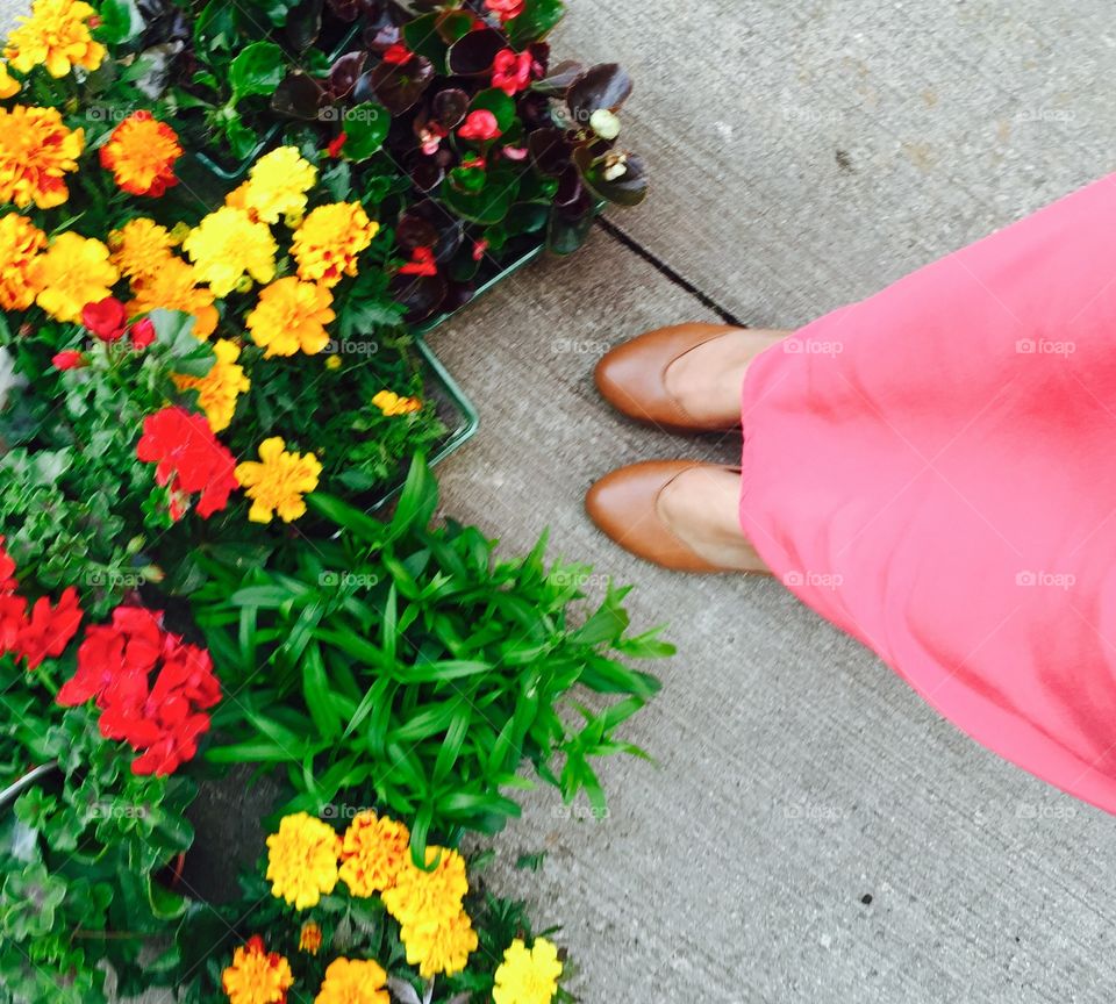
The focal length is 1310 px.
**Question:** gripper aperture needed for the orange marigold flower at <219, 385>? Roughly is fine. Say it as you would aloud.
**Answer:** Five centimetres

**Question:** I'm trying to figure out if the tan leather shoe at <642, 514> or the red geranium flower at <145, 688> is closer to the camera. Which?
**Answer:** The red geranium flower

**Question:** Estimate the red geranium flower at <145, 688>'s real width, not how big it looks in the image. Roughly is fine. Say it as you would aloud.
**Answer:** Ten centimetres

